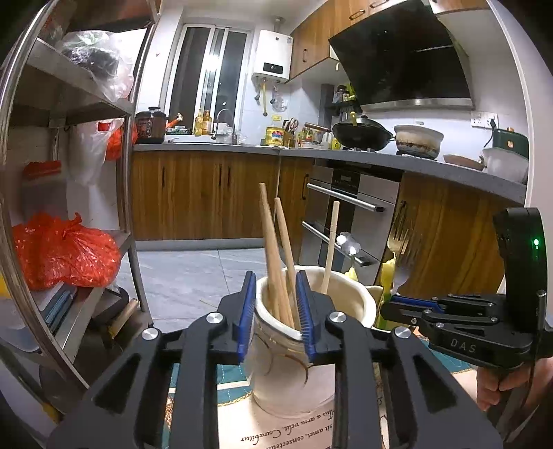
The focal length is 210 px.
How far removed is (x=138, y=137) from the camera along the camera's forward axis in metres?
1.19

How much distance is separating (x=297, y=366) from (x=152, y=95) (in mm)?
2040

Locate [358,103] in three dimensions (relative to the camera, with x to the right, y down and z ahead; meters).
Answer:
(0.642, -0.935, 1.324)

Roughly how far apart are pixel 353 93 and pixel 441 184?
124.7cm

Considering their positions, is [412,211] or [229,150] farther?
[229,150]

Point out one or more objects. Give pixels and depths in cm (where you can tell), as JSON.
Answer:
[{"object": "oven", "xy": [345, 207]}, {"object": "steel shelf rack", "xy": [86, 113]}, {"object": "white vase-shaped holder", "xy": [290, 359], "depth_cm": 10.7}]

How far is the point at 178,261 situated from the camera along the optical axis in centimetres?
136.7

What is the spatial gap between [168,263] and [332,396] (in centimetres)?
143.6

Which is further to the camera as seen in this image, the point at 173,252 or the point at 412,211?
the point at 173,252

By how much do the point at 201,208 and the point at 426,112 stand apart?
63.96 inches

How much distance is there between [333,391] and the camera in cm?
11.1

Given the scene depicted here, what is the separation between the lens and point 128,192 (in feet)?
1.91

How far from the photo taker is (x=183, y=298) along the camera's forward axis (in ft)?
3.35

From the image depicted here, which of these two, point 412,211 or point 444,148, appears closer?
point 412,211

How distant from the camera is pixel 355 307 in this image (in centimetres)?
14.4

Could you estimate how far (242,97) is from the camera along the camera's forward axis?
1802 millimetres

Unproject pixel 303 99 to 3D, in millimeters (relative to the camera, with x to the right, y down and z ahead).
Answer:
(281, -1183, 1714)

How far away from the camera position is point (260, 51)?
149.1 cm
